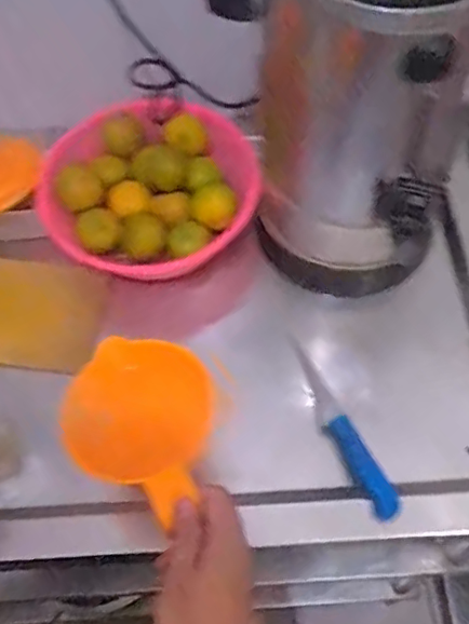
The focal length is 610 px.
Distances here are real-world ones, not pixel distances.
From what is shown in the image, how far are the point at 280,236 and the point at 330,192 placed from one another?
0.082 m

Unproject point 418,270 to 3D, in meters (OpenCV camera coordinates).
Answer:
(0.233, -0.052, 0.778)

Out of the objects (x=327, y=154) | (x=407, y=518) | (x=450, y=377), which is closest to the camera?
(x=407, y=518)

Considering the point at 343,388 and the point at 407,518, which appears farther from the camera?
the point at 343,388

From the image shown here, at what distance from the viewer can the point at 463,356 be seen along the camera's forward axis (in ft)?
2.550

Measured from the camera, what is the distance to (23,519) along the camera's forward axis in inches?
24.33

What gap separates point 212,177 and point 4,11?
320mm

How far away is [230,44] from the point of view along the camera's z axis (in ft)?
2.791

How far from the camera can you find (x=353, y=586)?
1.216 m

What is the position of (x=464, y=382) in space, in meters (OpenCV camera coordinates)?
(0.292, 0.090, 0.776)

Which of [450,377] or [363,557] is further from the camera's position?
[363,557]

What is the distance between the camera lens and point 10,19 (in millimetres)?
784

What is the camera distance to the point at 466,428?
0.769 metres

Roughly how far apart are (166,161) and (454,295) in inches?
16.13

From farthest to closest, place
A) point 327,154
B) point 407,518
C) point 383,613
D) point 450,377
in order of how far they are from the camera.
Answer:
1. point 383,613
2. point 450,377
3. point 327,154
4. point 407,518

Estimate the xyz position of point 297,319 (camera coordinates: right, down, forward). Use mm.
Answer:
(84, 9, 815)

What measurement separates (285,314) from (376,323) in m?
0.120

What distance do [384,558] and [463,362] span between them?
324 millimetres

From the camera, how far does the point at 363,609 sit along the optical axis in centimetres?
122.0

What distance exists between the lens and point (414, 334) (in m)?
0.798

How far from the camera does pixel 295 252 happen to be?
2.563 ft

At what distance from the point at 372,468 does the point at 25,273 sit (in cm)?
49.9

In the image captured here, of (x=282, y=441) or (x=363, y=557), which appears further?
(x=363, y=557)
